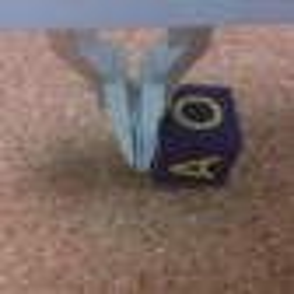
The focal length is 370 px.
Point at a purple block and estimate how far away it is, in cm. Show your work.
Pixel: (197, 141)
Edge pixels: (159, 134), (239, 134)
Size in pixels = 239 − 159 = 80 px
Real size ≈ 3.7 cm
Distance from the camera = focal length × real size ÷ size in pixels = 370 × 3.7 ÷ 80 = 17.1 cm
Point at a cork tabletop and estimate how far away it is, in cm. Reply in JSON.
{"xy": [106, 236], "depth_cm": 16.8}
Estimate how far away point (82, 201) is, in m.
0.180
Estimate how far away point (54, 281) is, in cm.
15.9
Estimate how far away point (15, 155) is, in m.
0.201
